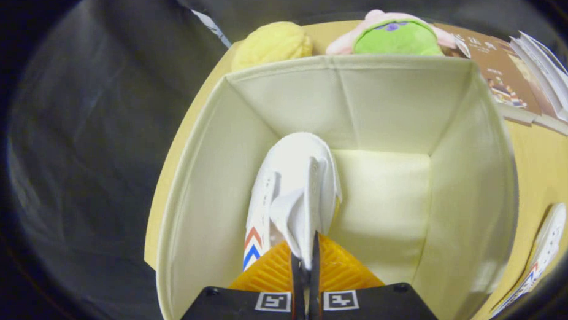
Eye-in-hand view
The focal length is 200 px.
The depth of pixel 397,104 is 133 millimetres.
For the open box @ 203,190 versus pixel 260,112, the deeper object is pixel 260,112.
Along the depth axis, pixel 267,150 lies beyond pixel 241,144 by 35 millimetres.
